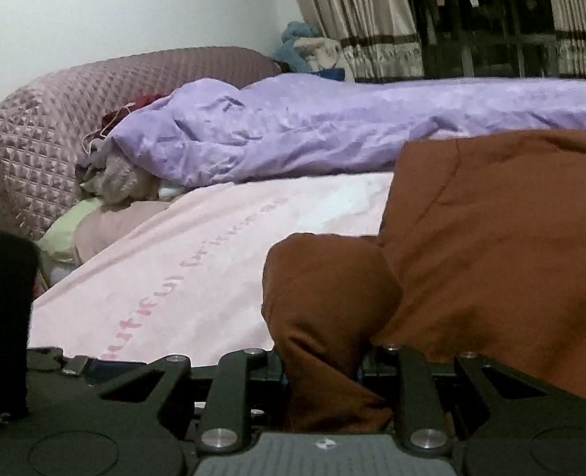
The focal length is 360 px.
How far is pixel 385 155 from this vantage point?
56.3cm

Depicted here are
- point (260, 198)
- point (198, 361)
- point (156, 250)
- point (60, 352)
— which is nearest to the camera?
point (60, 352)

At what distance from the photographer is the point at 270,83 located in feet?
4.957

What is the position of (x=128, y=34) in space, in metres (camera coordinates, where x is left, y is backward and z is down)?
(0.863, -1.466, -1.038)

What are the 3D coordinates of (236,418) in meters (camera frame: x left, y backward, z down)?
(0.012, -0.064, 0.036)

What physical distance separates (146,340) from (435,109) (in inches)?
26.77

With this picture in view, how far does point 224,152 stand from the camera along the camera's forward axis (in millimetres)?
755

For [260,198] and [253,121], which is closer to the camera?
[260,198]

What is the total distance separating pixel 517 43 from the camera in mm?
2481

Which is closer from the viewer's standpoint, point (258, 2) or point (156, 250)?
point (156, 250)

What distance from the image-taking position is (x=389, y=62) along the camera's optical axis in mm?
2130

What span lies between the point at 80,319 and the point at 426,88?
0.875m

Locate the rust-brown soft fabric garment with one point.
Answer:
[528, 274]

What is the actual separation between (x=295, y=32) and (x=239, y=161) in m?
2.214

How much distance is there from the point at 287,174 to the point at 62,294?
1.422 ft

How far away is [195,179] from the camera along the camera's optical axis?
0.761 m

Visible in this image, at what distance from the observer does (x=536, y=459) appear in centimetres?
4.0

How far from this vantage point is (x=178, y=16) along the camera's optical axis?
67.68 inches
